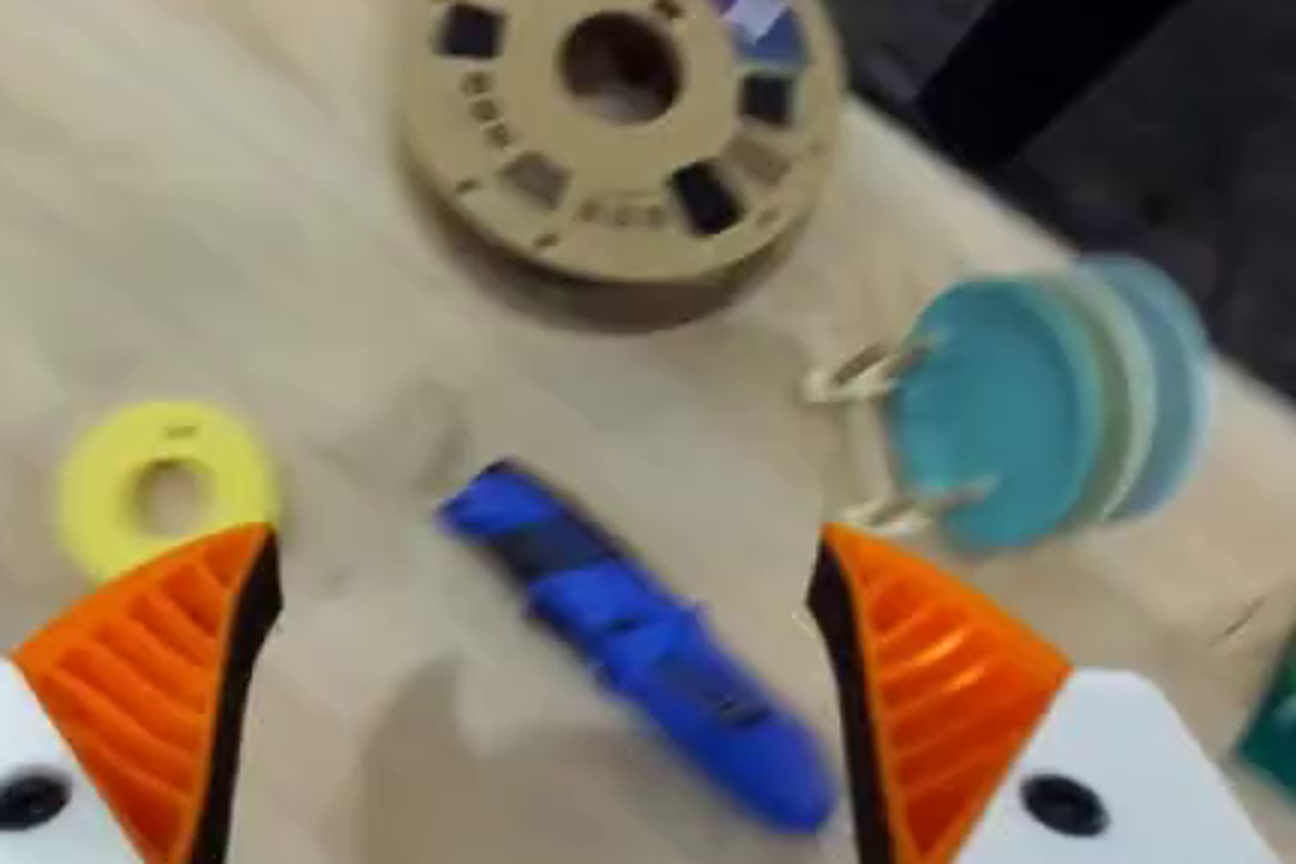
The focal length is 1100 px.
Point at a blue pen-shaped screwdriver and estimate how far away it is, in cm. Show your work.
Position in the image: (640, 646)
Edges: (468, 481), (830, 814)
Size in the image = √((830 − 468)² + (814 − 481)²) = 492 px
Physical size ≈ 20.4 cm
Depth = focal length × physical size ÷ size in the image = 1100 × 20.4 ÷ 492 = 45.6 cm
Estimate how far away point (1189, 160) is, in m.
1.56
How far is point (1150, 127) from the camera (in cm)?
156.8
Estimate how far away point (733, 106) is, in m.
0.48
